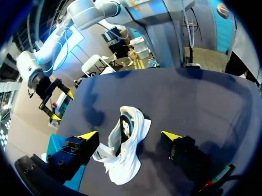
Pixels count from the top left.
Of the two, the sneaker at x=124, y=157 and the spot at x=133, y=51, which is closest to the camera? sneaker at x=124, y=157
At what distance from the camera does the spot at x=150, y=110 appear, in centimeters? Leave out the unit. 34.0
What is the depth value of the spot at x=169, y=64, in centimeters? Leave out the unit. 68.4
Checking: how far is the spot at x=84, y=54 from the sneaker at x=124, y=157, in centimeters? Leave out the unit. 238.6
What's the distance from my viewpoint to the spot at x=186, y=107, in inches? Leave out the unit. 10.8
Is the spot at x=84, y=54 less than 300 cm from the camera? yes
